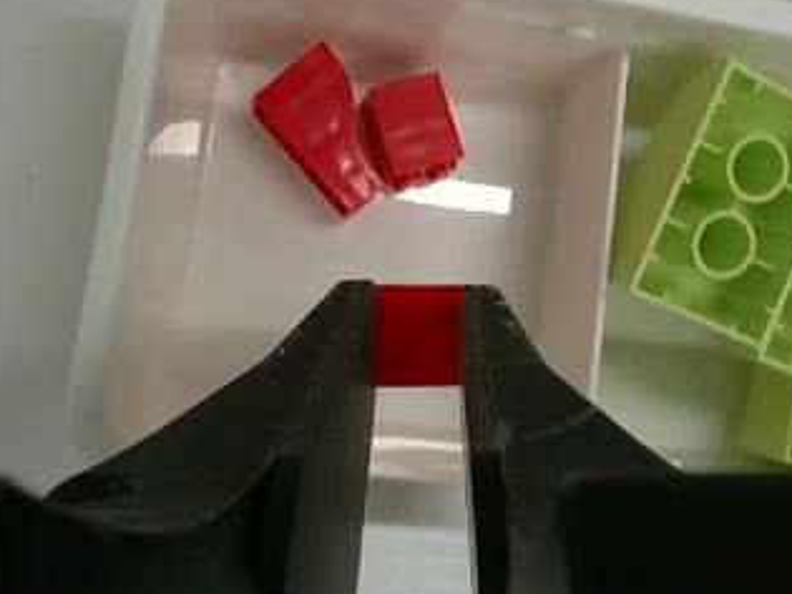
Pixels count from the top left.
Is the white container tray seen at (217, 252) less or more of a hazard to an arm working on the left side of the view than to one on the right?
More
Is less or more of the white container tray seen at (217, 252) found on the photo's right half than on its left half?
Less
